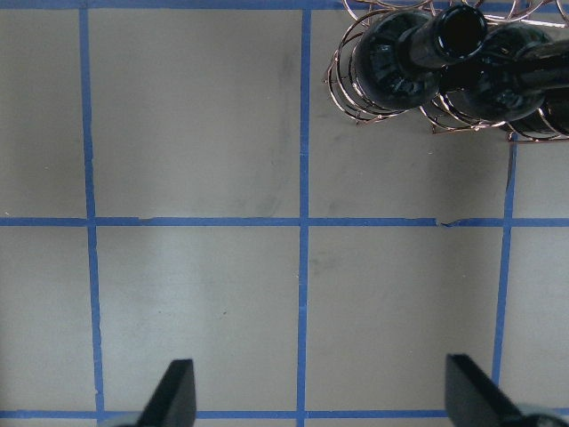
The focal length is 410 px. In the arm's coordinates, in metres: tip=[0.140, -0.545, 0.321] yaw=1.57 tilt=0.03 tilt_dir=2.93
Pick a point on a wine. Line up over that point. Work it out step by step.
Wine: at (400, 57)
Where the gripper would land: (296, 246)
Gap right in the picture ≈ 0.066 m
Gap up in the picture ≈ 0.154 m
Picture right, in the arm's axes = (cos(yaw), sin(yaw)) = (cos(1.57), sin(1.57)) = (0.001, 1.000)
Picture up, in the arm's axes = (-sin(yaw), cos(yaw)) = (-1.000, 0.001)
Move = gap right × picture right + gap up × picture up = 0.066 × (0.001, 1.000) + 0.154 × (-1.000, 0.001) = (-0.154, 0.066) m
New position = tip + move = (0.140, -0.545) + (-0.154, 0.066) = (-0.014, -0.479) m
Length of the move = √((-0.154)² + 0.066²) = 0.168 m
Lined up before the move (within 0.02 m)? 0.168 ≥ 0.02, so no
